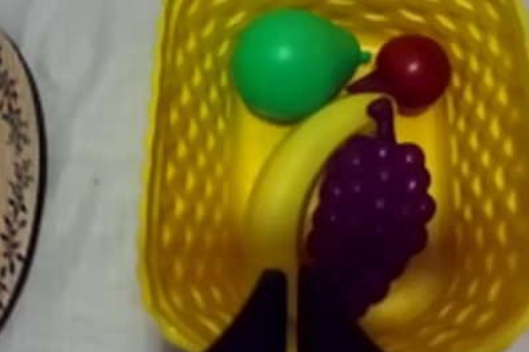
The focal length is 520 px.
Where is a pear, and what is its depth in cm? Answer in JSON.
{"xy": [290, 61], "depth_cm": 28.5}
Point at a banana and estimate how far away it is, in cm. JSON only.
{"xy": [290, 176], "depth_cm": 29.0}
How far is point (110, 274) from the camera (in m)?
0.31
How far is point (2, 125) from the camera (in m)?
0.33
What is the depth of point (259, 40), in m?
0.28
